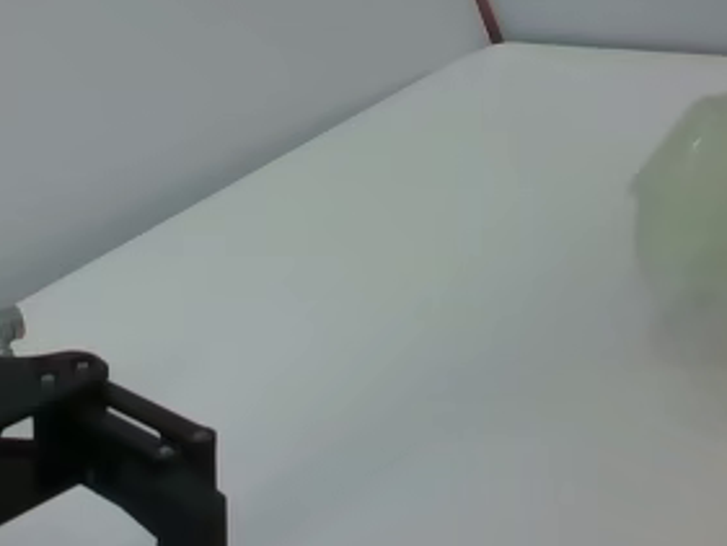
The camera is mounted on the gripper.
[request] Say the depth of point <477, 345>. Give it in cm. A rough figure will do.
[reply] Around 60 cm.
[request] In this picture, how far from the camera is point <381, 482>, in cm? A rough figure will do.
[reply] Around 53 cm.
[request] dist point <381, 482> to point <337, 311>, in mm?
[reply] Around 159 mm.
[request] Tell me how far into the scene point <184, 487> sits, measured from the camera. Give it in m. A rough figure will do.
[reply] Around 0.34 m.
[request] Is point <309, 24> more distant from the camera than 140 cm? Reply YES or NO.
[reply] NO.
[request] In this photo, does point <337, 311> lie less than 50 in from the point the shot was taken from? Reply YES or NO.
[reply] YES.
